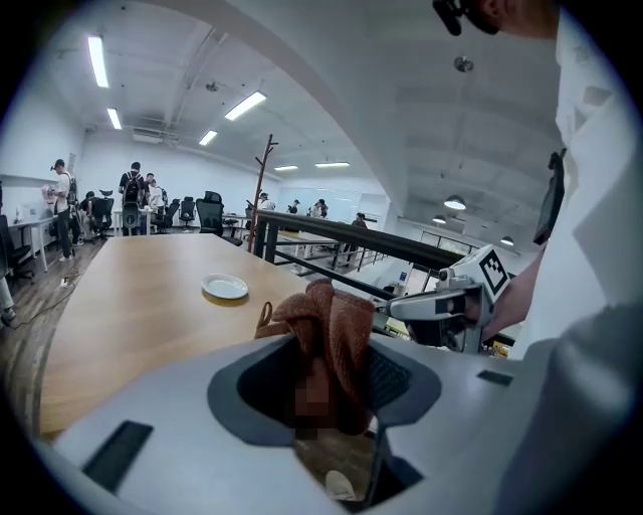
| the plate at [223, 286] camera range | 46 cm |
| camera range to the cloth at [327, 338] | 8 cm |
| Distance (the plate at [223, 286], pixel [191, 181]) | 563 cm |
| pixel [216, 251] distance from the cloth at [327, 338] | 91 cm |
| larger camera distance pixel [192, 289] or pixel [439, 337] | pixel [192, 289] |
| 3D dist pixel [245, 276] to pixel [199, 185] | 557 cm |
